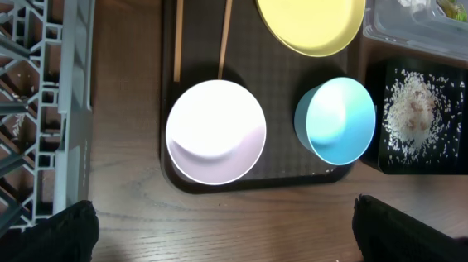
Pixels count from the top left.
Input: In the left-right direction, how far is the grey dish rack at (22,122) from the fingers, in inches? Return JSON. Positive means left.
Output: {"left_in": 8.2}
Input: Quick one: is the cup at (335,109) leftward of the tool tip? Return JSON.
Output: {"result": false}
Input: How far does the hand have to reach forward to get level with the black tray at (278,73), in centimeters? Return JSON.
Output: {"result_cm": 29.9}
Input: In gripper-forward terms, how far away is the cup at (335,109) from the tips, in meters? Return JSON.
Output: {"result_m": 0.298}
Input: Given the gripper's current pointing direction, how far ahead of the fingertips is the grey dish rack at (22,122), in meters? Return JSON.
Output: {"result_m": 0.180}
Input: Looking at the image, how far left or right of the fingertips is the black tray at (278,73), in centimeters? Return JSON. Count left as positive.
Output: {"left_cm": -8.2}
